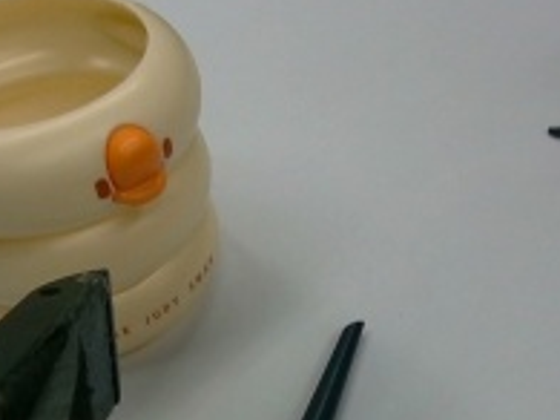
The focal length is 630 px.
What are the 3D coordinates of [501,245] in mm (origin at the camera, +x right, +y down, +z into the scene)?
(94, 15, 261)

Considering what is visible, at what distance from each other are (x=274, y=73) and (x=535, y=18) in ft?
0.577

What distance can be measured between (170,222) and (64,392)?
12.9cm

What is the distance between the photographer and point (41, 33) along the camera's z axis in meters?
0.225

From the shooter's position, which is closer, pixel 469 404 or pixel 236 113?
pixel 469 404

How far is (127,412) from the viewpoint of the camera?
209 millimetres

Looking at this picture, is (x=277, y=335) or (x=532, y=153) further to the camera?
(x=532, y=153)

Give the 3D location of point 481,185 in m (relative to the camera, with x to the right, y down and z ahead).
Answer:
(0.093, -0.011, 0.289)

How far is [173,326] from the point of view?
0.770 ft

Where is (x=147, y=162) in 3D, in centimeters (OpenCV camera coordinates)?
(-3.6, -1.3, 17.2)

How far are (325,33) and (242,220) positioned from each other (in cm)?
17.0

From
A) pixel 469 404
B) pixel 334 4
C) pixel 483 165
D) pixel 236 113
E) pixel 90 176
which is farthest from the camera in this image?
pixel 334 4

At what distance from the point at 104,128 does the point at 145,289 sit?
0.205ft

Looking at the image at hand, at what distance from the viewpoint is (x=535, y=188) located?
0.287 metres

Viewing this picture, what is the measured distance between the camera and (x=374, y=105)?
13.29 inches

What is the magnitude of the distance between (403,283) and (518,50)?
0.654 ft

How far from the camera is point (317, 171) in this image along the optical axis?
0.299m

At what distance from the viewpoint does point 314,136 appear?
0.319 meters

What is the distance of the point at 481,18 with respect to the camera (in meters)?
0.404

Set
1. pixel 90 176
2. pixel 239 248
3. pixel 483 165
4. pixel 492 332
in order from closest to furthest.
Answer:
pixel 90 176, pixel 492 332, pixel 239 248, pixel 483 165

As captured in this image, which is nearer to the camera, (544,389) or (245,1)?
(544,389)

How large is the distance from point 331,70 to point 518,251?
0.521 feet

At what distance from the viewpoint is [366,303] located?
0.789 feet
